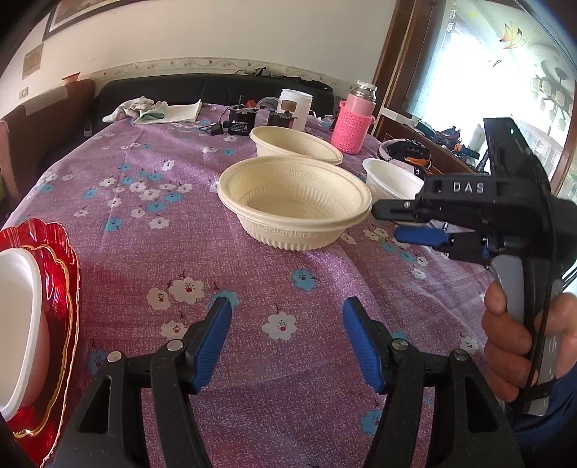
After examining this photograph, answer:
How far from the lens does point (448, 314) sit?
0.187 meters

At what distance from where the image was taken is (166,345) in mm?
70

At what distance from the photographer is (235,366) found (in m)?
0.120

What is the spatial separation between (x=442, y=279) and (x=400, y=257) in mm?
69

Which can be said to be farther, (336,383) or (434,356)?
(336,383)

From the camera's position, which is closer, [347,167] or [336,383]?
[336,383]

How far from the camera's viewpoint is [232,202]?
0.158 meters

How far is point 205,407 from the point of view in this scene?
3.70 inches

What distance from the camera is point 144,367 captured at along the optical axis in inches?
2.44

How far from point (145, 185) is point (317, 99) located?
5.123 ft

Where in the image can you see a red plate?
(54, 324)

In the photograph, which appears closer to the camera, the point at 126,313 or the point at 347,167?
the point at 126,313

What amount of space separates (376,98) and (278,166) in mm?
1702

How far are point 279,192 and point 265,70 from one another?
161.6 centimetres

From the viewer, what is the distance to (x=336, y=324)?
159mm

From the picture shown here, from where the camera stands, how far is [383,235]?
267mm

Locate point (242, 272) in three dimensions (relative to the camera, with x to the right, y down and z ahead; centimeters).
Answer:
(-3.7, 2.4, 17.8)

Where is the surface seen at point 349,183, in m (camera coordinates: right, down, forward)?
(0.066, -0.063, 0.223)
